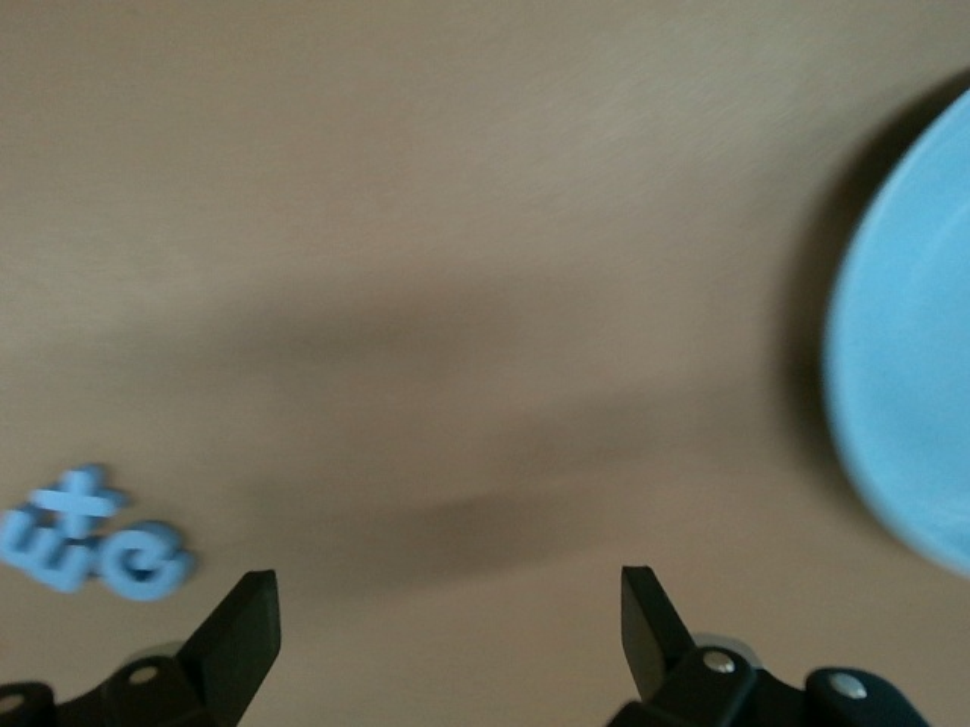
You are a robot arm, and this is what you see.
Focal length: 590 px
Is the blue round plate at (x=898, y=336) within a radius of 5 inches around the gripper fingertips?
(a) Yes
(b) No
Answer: (b) No
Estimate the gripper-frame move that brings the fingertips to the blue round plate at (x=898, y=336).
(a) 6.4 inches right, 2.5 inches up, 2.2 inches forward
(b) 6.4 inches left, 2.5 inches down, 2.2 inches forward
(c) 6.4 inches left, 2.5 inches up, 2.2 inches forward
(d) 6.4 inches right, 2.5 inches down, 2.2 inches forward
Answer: (a) 6.4 inches right, 2.5 inches up, 2.2 inches forward
